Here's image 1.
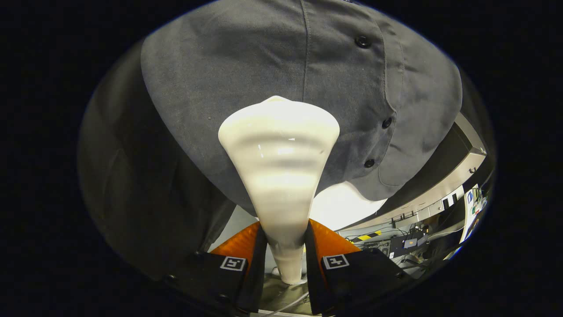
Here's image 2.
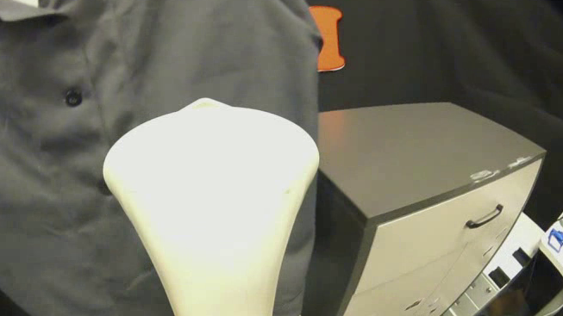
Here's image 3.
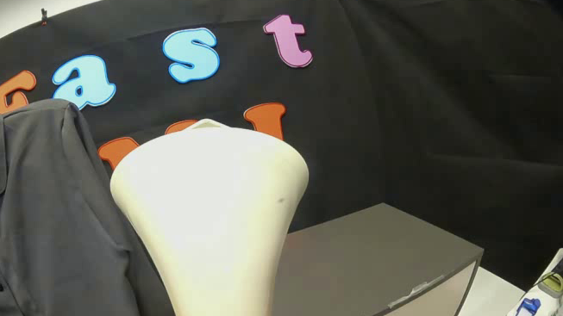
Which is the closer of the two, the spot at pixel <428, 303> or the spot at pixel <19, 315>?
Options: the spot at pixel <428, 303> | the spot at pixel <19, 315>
the spot at pixel <19, 315>
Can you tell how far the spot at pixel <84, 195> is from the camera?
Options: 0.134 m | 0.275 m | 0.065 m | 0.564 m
0.275 m
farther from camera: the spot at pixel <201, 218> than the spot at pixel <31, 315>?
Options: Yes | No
No
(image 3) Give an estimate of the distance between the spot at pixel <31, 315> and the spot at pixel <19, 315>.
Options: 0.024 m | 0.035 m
0.024 m
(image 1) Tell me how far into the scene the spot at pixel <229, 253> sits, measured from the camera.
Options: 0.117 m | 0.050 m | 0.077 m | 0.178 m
0.077 m
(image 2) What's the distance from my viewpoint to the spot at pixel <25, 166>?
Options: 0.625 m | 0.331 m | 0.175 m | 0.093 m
0.175 m
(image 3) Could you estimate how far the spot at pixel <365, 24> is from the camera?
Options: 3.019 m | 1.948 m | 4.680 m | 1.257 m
1.257 m
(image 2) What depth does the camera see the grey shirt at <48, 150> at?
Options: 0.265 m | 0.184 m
0.184 m
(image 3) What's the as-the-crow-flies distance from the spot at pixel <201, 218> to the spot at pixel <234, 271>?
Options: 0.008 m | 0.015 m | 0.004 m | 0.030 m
0.030 m
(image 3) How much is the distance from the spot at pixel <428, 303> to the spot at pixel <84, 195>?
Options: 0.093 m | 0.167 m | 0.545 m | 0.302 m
0.545 m
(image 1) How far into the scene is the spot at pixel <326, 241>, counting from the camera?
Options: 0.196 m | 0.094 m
0.094 m
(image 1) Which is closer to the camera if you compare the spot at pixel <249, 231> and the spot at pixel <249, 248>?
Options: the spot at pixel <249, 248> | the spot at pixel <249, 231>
the spot at pixel <249, 248>
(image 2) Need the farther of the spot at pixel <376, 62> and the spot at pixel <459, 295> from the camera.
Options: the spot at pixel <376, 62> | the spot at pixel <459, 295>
the spot at pixel <376, 62>
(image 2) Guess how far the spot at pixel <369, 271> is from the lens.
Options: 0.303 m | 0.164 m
0.303 m
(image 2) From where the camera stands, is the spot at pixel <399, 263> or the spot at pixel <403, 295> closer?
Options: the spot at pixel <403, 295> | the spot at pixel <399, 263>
the spot at pixel <399, 263>
